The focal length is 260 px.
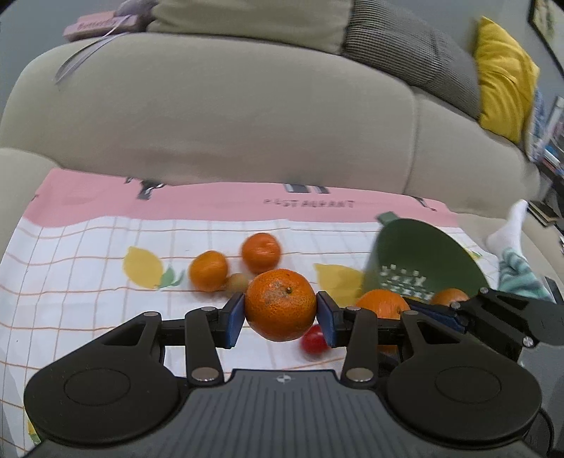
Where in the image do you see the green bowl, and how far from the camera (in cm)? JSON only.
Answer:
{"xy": [423, 257], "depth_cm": 34.4}

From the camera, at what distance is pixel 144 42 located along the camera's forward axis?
1.117 feet

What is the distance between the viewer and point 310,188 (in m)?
0.493

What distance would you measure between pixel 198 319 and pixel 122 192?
1.214 feet

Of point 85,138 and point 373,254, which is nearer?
point 373,254

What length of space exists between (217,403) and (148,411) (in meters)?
0.017

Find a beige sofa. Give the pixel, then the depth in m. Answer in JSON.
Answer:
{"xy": [211, 116], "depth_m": 0.414}

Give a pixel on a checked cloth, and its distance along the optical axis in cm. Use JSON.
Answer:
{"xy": [88, 282], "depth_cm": 24.0}

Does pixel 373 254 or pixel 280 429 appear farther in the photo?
pixel 373 254

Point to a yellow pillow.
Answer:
(504, 77)

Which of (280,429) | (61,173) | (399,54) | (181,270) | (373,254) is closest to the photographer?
(280,429)

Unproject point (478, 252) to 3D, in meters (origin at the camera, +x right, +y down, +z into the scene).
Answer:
(0.428, 0.037, 0.461)

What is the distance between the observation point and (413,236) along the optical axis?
33.0 centimetres

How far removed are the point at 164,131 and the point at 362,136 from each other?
387mm

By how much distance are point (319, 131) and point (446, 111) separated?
1.307 feet

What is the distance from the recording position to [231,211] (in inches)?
15.31

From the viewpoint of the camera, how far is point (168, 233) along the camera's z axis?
32.4 cm

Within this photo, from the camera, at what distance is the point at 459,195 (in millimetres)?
637

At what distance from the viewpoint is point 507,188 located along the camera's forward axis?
69.7cm

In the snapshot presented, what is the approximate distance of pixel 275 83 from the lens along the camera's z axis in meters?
0.423

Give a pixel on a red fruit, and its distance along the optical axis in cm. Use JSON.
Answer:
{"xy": [313, 340], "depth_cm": 23.7}

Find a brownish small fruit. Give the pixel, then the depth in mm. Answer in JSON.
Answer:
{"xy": [237, 282], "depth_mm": 269}

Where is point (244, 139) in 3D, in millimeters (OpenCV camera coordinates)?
(-69, -172, 446)
